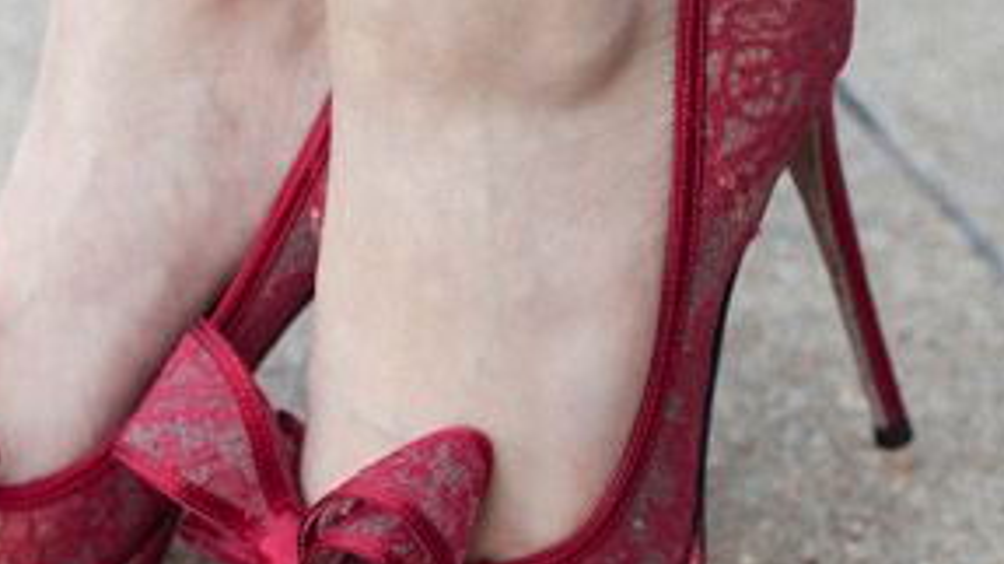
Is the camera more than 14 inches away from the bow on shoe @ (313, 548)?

yes

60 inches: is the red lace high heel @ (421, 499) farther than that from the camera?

no

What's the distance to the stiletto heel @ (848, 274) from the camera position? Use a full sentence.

The stiletto heel @ (848, 274) is at a depth of 30.6 inches.

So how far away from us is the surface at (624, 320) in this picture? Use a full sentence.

The estimated depth of the surface at (624, 320) from the camera is 27.9 inches.

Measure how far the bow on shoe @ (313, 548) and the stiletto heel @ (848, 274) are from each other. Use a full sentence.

The 3D distance between the bow on shoe @ (313, 548) and the stiletto heel @ (848, 274) comes to 6.8 inches.

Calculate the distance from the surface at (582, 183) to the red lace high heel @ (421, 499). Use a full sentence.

The surface at (582, 183) and the red lace high heel @ (421, 499) are 3.2 inches apart.

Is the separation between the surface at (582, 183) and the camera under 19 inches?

no

